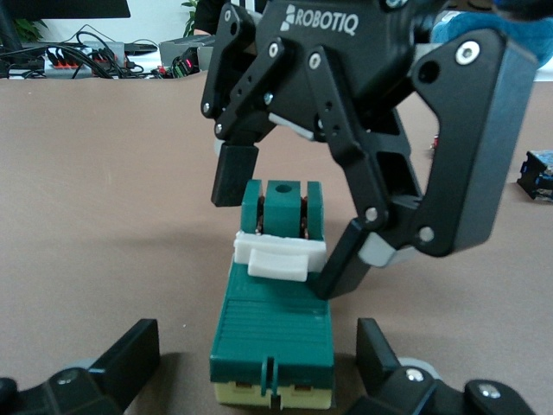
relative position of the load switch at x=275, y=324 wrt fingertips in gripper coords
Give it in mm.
Right by 9 mm, then up by 23 mm, then back by 37 mm.
